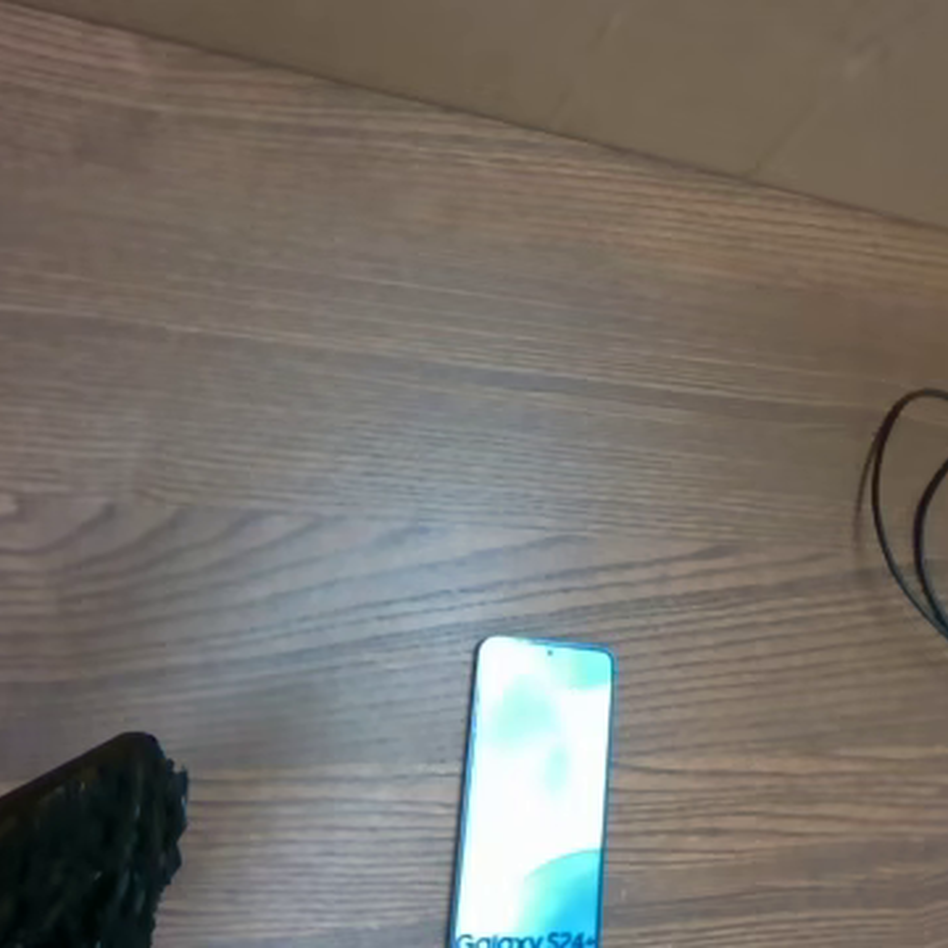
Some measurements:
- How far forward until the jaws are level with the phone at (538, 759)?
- 10.1 in from the fingertips.
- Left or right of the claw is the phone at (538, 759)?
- My answer: left.
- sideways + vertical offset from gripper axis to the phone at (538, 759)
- It's 1.0 in left and 9.8 in down.
